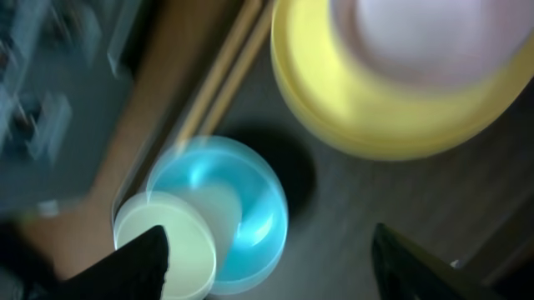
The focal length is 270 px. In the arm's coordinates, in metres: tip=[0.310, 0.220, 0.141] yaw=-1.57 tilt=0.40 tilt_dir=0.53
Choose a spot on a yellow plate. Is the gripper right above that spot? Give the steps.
Yellow plate: at (385, 121)
Spot straight below the gripper: (301, 174)
Error right in the image ≈ 0.067 m
Error up in the image ≈ 0.047 m
Image right, in the arm's axes = (cos(yaw), sin(yaw)) = (cos(-1.57), sin(-1.57)) = (0.001, -1.000)
Image up, in the arm's axes = (-sin(yaw), cos(yaw)) = (1.000, 0.001)
Move = error right × image right + error up × image up = 0.067 × (0.001, -1.000) + 0.047 × (1.000, 0.001) = (0.047, -0.067) m
New position = tip + move = (0.310, 0.220) + (0.047, -0.067) = (0.357, 0.153) m
Distance to move = √(0.047² + (-0.067)²) = 0.082 m
Lined up (within 0.02 m)? 0.082 ≥ 0.02, so no
